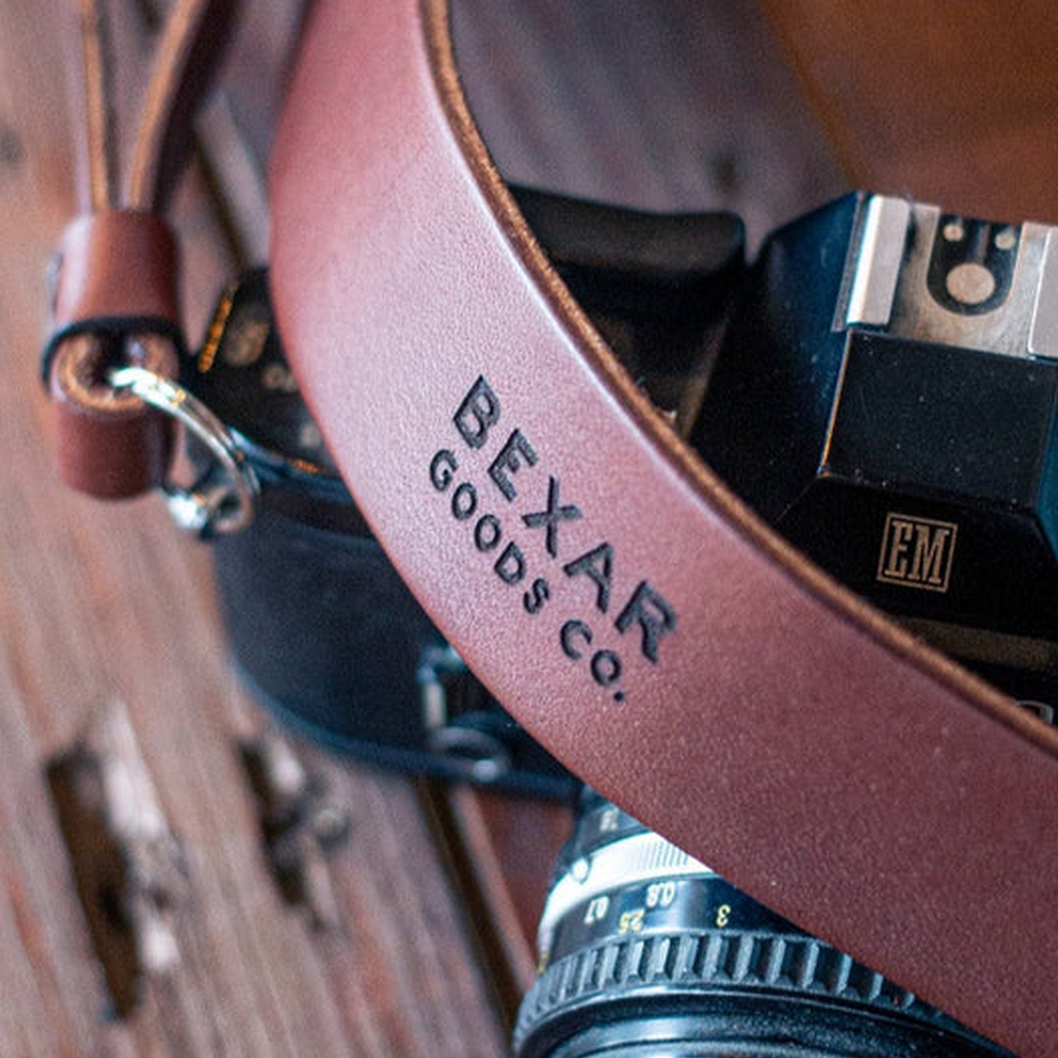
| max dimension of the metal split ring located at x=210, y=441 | 2.1 centimeters. |
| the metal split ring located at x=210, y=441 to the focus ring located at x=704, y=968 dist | 7.6 centimeters. |
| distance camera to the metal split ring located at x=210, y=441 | 33.4 centimeters. |
